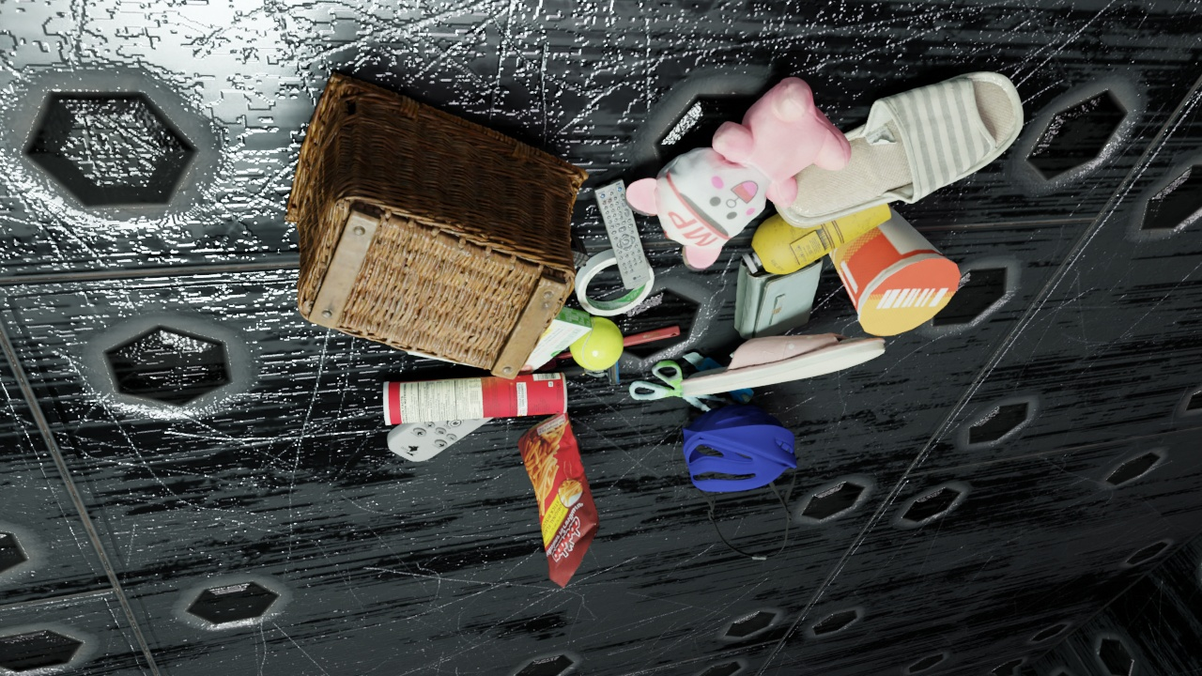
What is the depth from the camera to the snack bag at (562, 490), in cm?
114.0
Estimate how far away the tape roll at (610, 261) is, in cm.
100.6
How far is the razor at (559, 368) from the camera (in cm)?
110.3
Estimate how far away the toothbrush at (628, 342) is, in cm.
109.3
